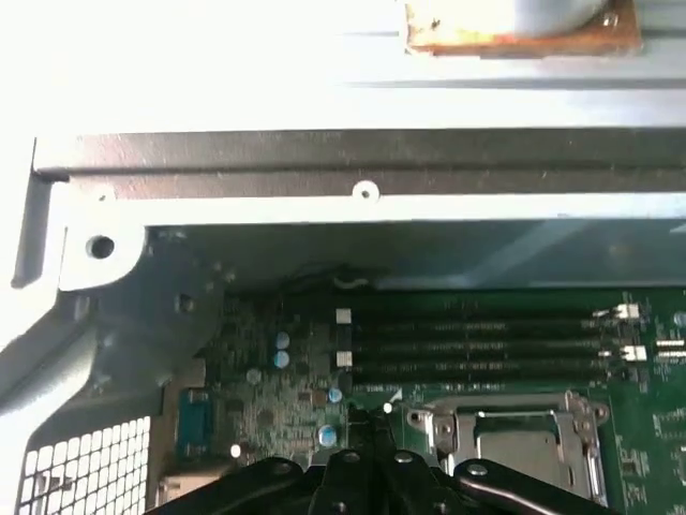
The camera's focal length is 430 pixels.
How far is the point at (344, 340) located from the cpu cover at pixel (445, 424)? Reply in plain English. My estimate is 64 mm.
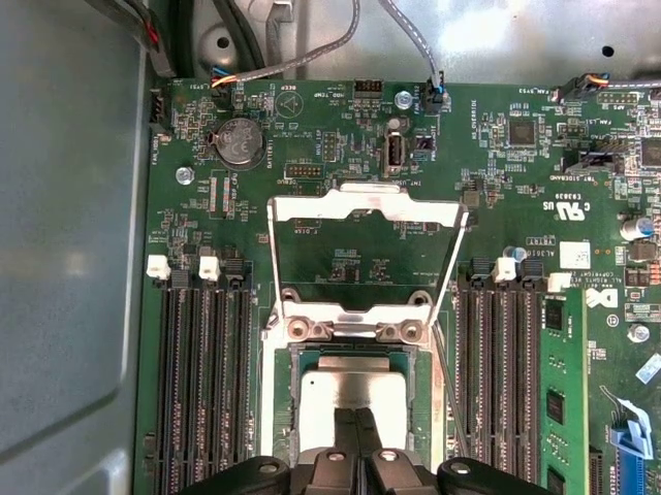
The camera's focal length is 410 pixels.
How far is the point at (411, 368) located from the motherboard at pixel (340, 135)? Reply in plain English. My estimate is 103 mm.
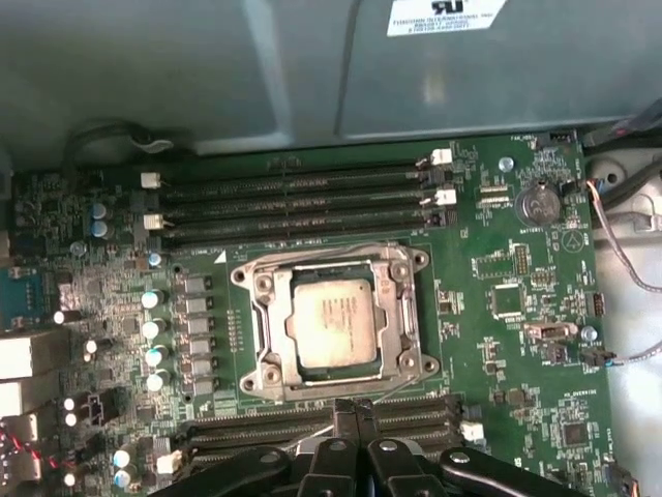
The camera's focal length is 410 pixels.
How far is the point at (189, 80) located from the point at (67, 96)? Reply in plain English. My estimate is 44 mm.
